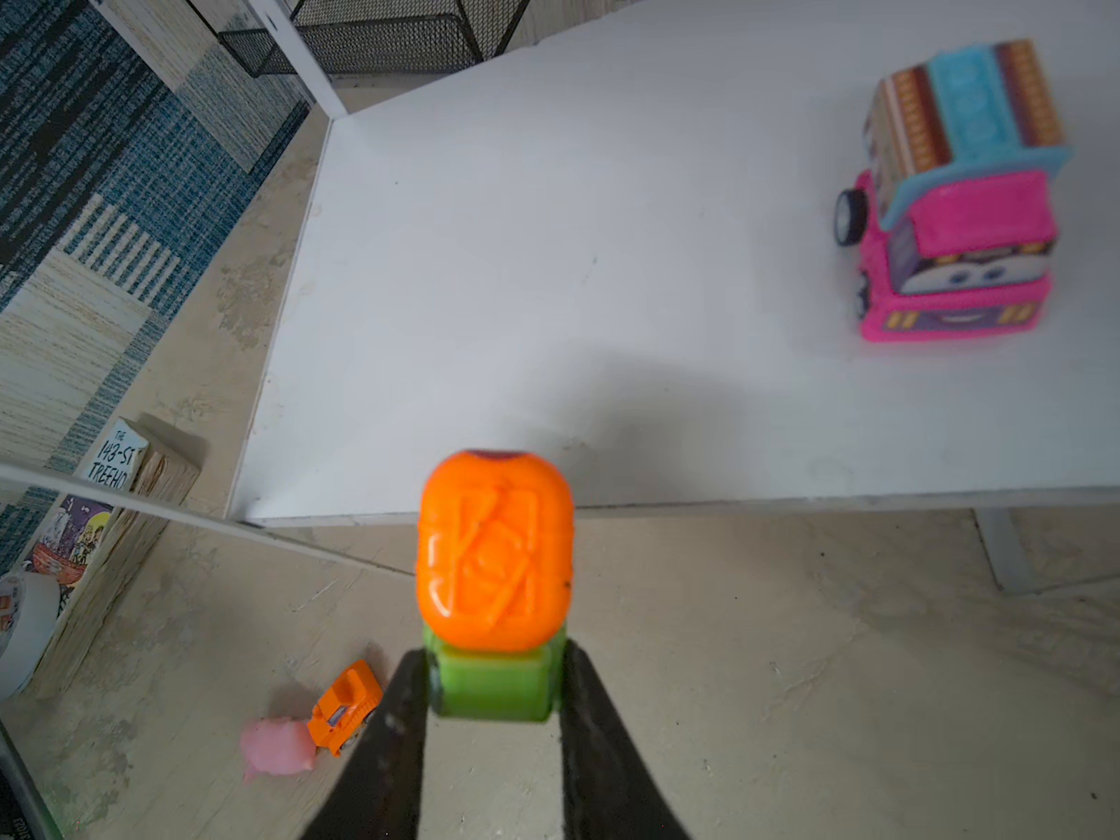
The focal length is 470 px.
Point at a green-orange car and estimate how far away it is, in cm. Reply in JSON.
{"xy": [494, 568], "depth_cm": 7.2}
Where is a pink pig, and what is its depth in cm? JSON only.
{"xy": [273, 747], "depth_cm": 27.5}
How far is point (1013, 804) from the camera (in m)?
0.185
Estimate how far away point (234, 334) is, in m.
0.489
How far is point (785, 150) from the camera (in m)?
0.142
